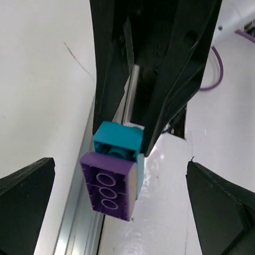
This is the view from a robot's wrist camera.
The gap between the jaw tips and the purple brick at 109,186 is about 2.2 centimetres.
